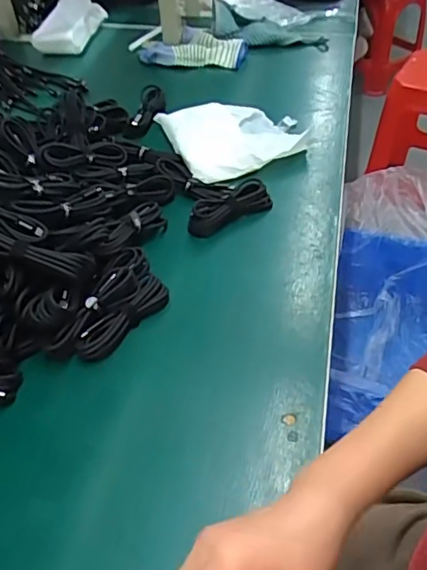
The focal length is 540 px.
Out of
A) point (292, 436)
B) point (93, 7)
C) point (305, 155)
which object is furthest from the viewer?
point (93, 7)

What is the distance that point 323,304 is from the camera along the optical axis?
0.547 meters

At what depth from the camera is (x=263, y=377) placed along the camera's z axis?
47.8 cm

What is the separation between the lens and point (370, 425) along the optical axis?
1.238 ft

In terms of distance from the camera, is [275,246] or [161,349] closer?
[161,349]

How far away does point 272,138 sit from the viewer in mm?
766

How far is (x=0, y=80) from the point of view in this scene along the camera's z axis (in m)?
0.915

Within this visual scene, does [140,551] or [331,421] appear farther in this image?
[331,421]

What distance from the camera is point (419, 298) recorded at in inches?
60.72

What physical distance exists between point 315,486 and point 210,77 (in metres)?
0.815

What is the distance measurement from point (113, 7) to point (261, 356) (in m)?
0.914

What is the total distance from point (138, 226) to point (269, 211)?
169 millimetres

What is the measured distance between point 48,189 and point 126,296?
0.475ft

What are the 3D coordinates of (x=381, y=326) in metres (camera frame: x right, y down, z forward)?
(0.473, 0.117, 1.486)

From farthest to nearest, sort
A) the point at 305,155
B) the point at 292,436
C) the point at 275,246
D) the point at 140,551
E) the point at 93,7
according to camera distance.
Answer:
1. the point at 93,7
2. the point at 305,155
3. the point at 275,246
4. the point at 292,436
5. the point at 140,551

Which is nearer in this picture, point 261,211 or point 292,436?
point 292,436

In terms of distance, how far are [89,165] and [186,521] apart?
428mm

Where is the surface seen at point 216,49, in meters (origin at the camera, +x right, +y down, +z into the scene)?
(0.006, -0.422, 0.978)

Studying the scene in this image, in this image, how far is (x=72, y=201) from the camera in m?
0.582

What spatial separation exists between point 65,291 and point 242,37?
2.426 feet

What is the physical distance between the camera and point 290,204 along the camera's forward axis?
26.63 inches

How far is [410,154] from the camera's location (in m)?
2.129

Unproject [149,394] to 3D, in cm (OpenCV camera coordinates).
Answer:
(-5.6, 9.8, 47.7)
